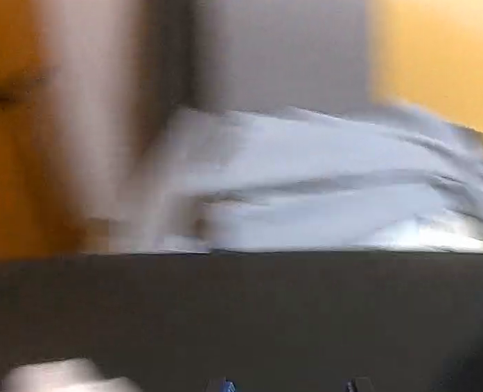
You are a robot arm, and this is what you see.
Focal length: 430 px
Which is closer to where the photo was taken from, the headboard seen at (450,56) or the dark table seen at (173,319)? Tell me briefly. It's the dark table.
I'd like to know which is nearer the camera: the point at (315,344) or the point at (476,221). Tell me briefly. The point at (315,344) is in front.
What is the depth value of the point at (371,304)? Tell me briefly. Depth: 41.7 cm.
